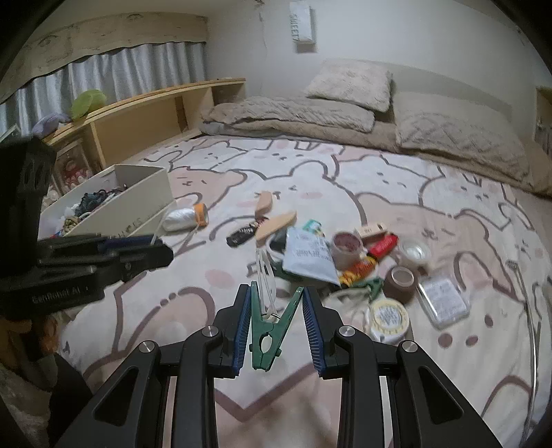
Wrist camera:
Query: The orange cap at 200,215 nearer to the lens than the brown tape roll at 400,283? Yes or no?
Result: No.
Query: The bedspread at 397,193 nearer to the lens than the spot at 224,75? Yes or no?
Result: Yes.
Query: The round yellow-rimmed tape measure at 388,319 nearer to the lens than the cream box at 145,193? Yes or no?
Result: Yes.
Query: The spot at 218,292 nearer to the lens than the spot at 410,124? Yes or no?
Result: Yes.
Query: The grey pouch at 307,255 nearer to the lens than the spot at 296,323? Yes or no?
Result: No.
